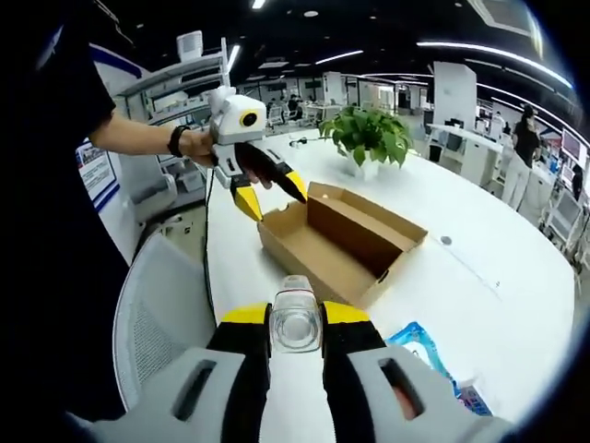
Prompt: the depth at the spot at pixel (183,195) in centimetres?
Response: 230 cm

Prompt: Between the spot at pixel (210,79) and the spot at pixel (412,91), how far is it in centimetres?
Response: 564 cm

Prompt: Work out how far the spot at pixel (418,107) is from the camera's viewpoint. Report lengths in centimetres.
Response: 436 cm

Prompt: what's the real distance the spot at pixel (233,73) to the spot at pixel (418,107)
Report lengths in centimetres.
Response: 589 cm

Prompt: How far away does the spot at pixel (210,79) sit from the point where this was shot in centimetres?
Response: 264 cm

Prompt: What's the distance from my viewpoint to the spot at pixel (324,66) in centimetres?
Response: 507 cm

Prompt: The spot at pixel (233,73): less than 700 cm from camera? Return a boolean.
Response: true

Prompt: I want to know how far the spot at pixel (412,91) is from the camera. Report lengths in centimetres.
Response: 431 cm

